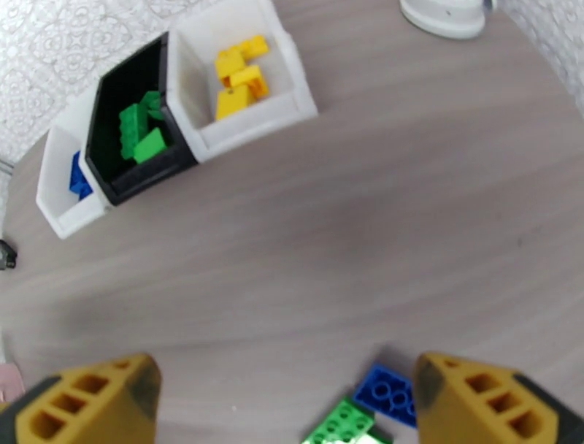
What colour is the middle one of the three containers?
The middle container is black.
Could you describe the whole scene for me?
A greyish-brown wood-grain surface is seen from above, with the two jaws of a gripper at the bottom edge. Three open containers at the upper left hold blue, green and yellow bricks, while more blue and green bricks lie near the right jaw. Pale patterned material shows beyond the edges of the surface.
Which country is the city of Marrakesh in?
Morocco
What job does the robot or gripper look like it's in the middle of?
Sorting toy bricks by colour
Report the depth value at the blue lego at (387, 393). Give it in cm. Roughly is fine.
Looks like 19 centimetres.
